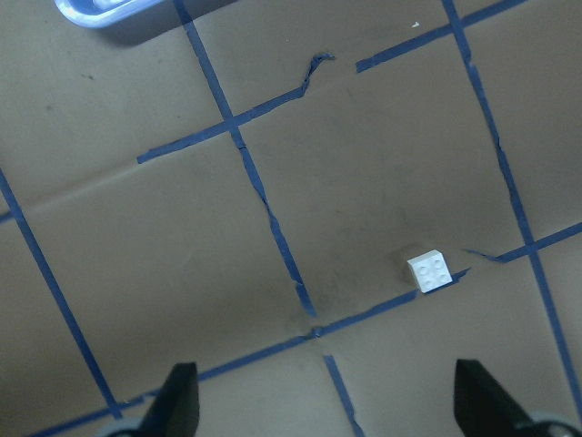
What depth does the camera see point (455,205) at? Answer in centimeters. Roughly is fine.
43 cm.
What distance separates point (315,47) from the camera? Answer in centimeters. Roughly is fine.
41 cm.
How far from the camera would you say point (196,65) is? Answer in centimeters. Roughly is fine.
41 cm.
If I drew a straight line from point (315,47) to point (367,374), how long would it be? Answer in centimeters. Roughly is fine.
34 cm.
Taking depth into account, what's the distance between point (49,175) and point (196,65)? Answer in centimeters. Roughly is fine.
19 cm.
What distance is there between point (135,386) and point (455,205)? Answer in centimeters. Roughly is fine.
39 cm.
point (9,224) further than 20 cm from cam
Yep.
